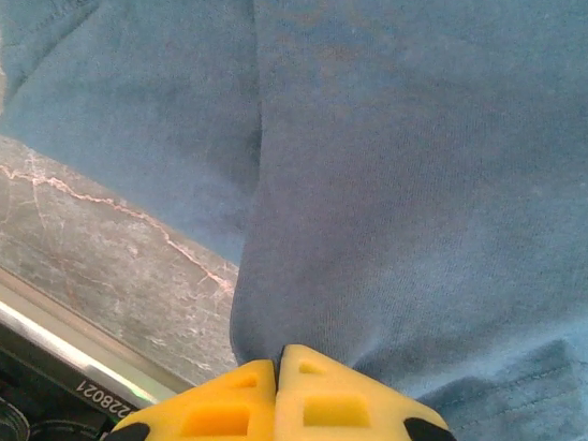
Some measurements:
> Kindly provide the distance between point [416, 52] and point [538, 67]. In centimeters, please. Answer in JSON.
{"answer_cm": 3.3}
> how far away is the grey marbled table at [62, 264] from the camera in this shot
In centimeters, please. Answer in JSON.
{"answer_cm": 16.6}
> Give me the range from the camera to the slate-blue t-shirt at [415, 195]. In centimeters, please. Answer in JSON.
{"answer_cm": 12.5}
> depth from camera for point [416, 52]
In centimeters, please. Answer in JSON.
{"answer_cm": 11.8}
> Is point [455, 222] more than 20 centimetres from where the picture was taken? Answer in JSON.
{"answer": false}
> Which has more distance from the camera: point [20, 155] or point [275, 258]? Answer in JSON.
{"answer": "point [20, 155]"}
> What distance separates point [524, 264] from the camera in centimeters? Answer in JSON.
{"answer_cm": 12.8}
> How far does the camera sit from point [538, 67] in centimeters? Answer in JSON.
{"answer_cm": 11.7}
